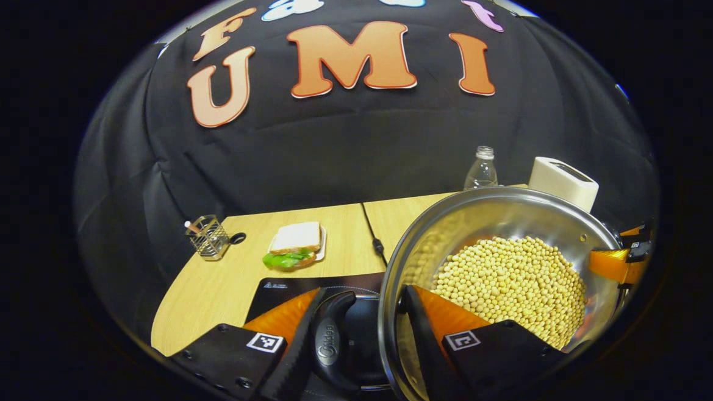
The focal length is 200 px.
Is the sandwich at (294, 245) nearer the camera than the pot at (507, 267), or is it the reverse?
The pot
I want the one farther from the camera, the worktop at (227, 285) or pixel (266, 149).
Pixel (266, 149)
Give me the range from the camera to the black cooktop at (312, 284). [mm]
281 mm
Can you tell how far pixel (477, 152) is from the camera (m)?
0.293 m
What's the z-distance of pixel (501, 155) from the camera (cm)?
51.4 cm
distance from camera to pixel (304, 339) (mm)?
69 mm
